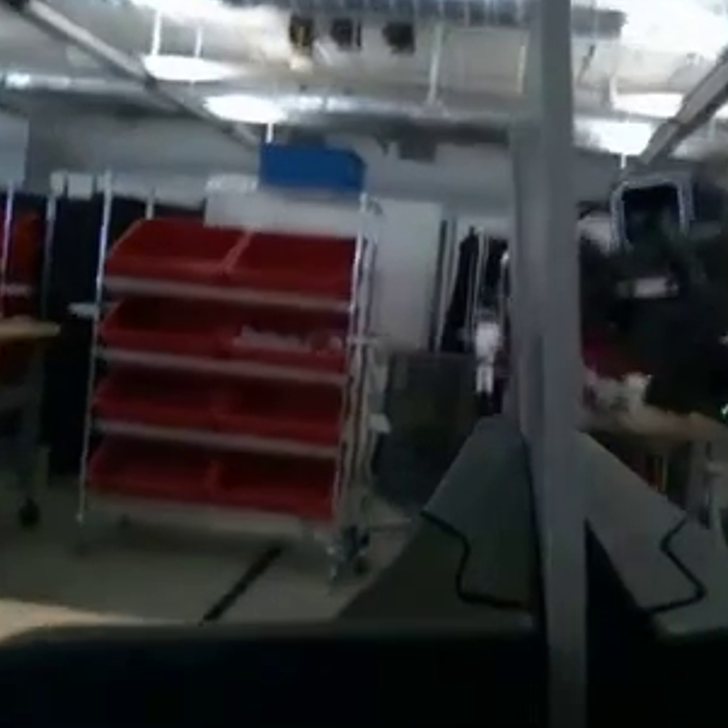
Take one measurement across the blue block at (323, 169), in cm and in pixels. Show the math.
Actual span ≈ 47.1 cm
Edges: (258, 163), (364, 173)
Span in pixels = sqrt((364 - 258)^2 + (173 - 163)^2) = 106 px
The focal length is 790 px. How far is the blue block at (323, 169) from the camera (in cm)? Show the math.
Depth = focal length * actual span / span in pixels = 790 * 47.1 / 106 = 351.0 cm
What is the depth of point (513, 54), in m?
4.64
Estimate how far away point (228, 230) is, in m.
3.59
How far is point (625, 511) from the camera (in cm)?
7.4
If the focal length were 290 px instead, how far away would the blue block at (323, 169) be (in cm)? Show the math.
Depth = focal length * actual span / span in pixels = 290 * 47.1 / 106 = 128.9 cm
